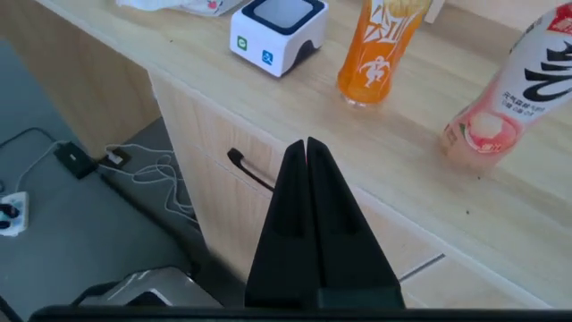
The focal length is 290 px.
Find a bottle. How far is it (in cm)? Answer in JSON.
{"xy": [391, 17], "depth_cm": 28.9}
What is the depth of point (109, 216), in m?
1.33
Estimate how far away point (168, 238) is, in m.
1.28
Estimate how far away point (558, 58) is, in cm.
22.4
